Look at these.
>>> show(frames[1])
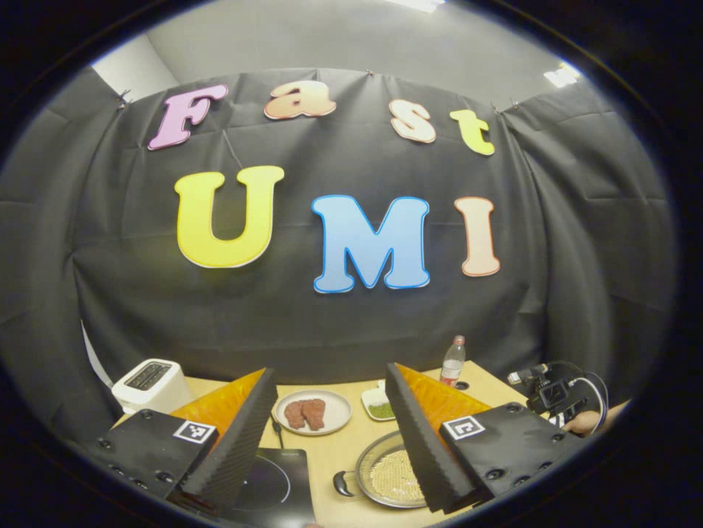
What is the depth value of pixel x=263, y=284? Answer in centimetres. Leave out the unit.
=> 64.7
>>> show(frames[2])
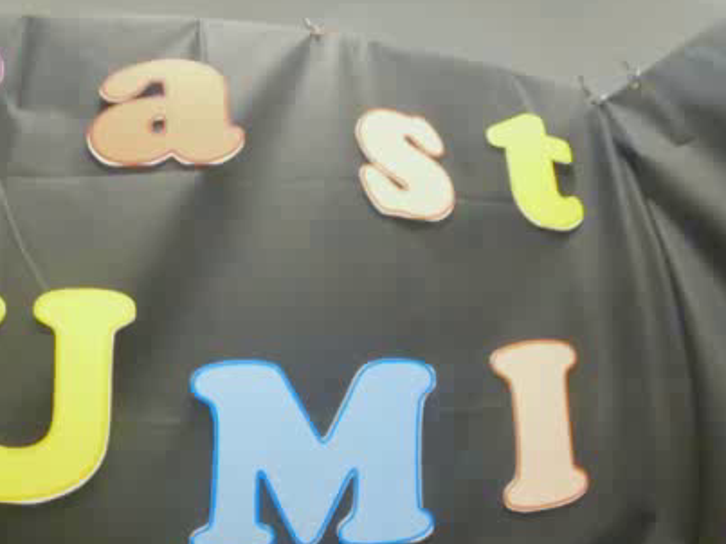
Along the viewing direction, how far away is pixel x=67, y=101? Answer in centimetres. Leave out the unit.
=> 93.3
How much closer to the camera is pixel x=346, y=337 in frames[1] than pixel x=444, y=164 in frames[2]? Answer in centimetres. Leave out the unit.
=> 46.9
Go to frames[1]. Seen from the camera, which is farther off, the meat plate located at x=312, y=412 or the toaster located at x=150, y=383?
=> meat plate
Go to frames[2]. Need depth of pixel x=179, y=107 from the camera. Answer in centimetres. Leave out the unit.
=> 100.7
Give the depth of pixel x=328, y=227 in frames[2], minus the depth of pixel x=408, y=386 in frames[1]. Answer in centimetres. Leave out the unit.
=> 87.3
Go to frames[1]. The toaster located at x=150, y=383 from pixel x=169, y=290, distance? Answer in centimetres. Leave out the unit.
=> 34.7
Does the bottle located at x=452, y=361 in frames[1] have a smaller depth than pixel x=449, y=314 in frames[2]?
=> Yes.
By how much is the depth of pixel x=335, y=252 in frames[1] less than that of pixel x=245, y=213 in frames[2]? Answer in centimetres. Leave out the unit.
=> 24.3
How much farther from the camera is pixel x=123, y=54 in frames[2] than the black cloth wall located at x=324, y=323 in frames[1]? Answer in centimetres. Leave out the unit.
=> 35.9
